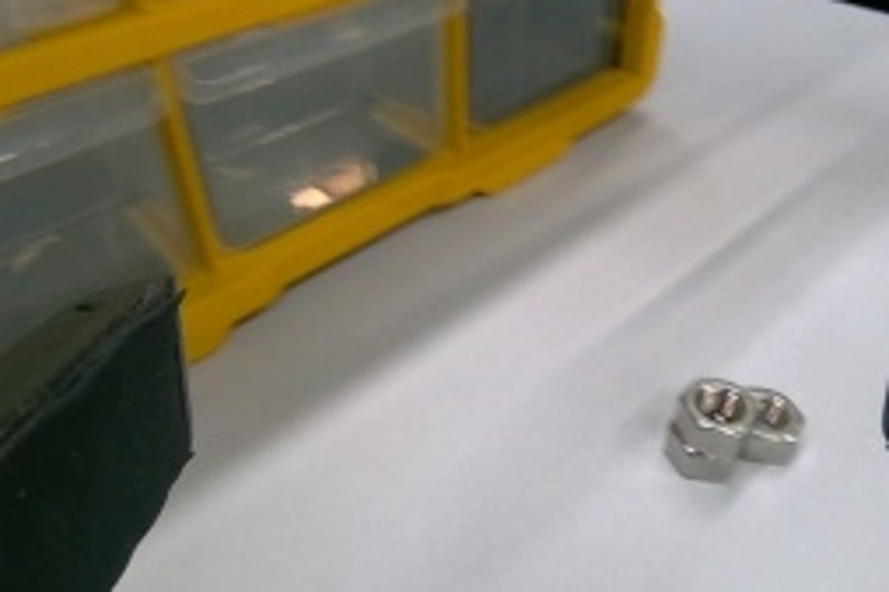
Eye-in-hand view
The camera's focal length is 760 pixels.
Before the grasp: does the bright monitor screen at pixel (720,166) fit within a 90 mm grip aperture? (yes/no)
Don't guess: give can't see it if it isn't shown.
can't see it
